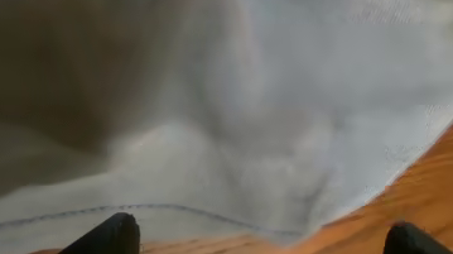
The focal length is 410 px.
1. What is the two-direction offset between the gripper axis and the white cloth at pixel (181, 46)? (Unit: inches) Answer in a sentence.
Move 0.9 inches left and 1.3 inches up.
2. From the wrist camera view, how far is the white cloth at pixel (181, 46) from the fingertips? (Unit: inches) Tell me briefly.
About 2.2 inches straight-line.
